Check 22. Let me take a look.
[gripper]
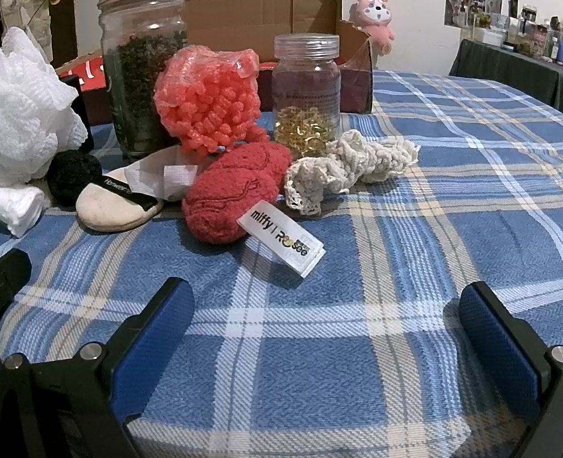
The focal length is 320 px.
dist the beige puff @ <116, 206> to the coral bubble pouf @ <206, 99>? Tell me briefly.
approx 70 mm
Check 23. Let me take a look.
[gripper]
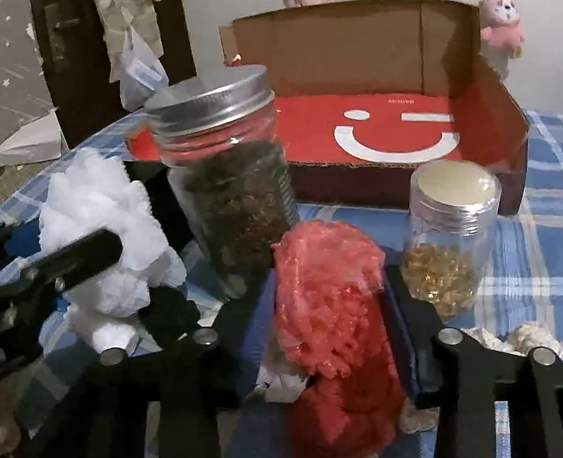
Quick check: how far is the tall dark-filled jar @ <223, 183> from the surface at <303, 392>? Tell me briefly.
About 91 mm apart.
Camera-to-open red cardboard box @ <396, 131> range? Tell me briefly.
Maybe 322 mm.
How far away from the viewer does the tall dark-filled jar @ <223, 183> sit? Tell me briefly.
129 mm or so.
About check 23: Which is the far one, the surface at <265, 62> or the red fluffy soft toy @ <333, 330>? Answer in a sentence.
The surface at <265, 62>, it's more distant.
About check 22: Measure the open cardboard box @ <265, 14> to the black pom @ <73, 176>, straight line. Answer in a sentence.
I get 412 mm.
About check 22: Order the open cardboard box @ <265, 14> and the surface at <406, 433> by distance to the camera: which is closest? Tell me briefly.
Looks like the surface at <406, 433>.
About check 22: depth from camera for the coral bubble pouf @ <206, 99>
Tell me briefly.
Close to 129 mm.
